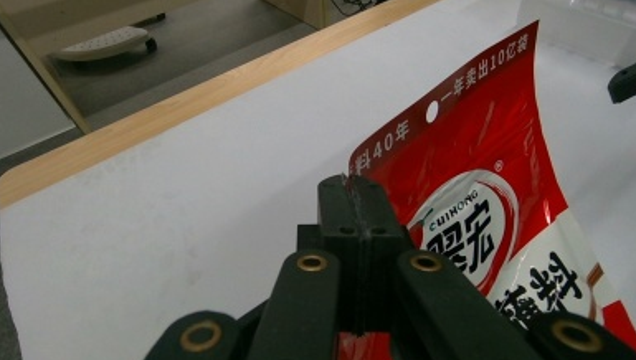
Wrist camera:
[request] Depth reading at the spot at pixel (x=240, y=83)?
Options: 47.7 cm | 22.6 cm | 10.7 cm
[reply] 47.7 cm
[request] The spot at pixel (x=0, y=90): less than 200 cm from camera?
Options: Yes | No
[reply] Yes
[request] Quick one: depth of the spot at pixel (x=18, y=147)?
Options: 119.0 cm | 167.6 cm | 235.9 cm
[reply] 119.0 cm
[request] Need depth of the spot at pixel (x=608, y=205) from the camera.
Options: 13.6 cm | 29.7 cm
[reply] 29.7 cm
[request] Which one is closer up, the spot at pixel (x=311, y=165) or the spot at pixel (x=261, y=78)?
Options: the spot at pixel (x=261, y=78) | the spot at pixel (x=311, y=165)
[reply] the spot at pixel (x=311, y=165)
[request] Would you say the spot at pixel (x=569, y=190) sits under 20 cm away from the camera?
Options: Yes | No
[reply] No
